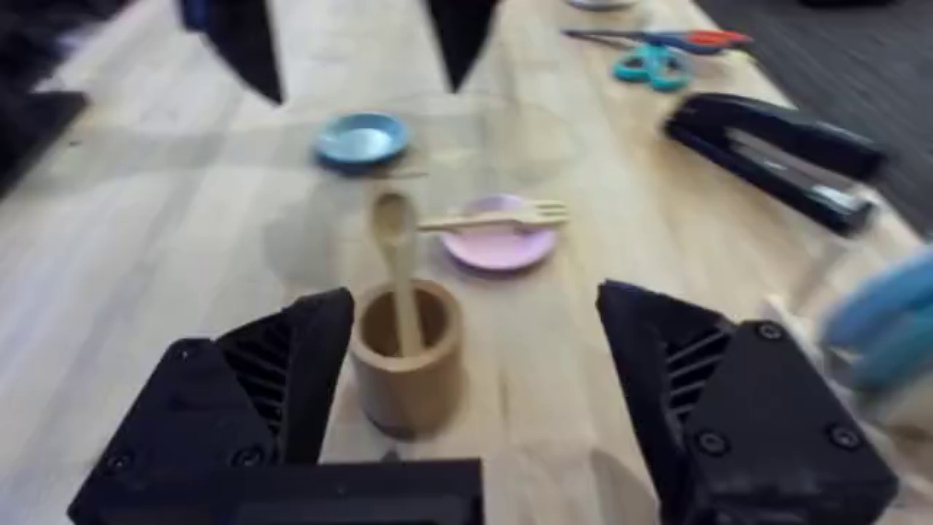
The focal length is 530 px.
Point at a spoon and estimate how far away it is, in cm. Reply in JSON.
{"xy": [394, 209], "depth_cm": 25.8}
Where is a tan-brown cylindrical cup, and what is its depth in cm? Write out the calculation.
Position in the image: (410, 385)
Edges: (353, 358), (458, 358)
Apparent size = 458 - 353 = 105 px
Actual size ≈ 5.0 cm
Distance = focal length × actual size / apparent size = 530 × 5.0 / 105 = 25.2 cm
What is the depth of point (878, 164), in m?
0.368
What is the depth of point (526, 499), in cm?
25.8
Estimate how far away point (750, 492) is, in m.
0.100
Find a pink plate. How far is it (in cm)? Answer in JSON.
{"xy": [500, 248], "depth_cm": 36.1}
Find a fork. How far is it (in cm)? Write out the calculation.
Position in the image: (543, 213)
Edges: (440, 217), (567, 212)
Apparent size = √((567 - 440)² + (217 - 212)²) = 127 px
Actual size ≈ 9.3 cm
Distance = focal length × actual size / apparent size = 530 × 9.3 / 127 = 38.8 cm
